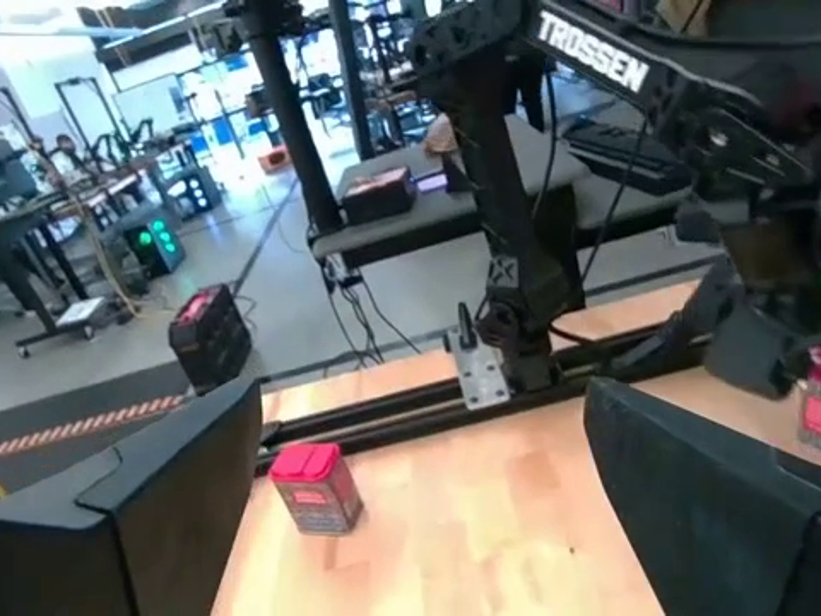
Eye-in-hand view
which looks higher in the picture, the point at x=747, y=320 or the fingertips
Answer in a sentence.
In the picture, the point at x=747, y=320 appears higher than the fingertips.
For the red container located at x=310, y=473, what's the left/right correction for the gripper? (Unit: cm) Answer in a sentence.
To be in line with the red container located at x=310, y=473, the fingertips should slide 7.1 cm to the left.
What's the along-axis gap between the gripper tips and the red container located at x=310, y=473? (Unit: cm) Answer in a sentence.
The approach-axis offset between the TCP and the red container located at x=310, y=473 is 34.1 cm.
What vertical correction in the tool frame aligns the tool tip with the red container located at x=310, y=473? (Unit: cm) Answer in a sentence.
In the tool frame, the up-or-down offset from the tool line to the red container located at x=310, y=473 is 26.3 cm down.
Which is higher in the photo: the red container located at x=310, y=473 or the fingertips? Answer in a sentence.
The fingertips are higher in the photo.
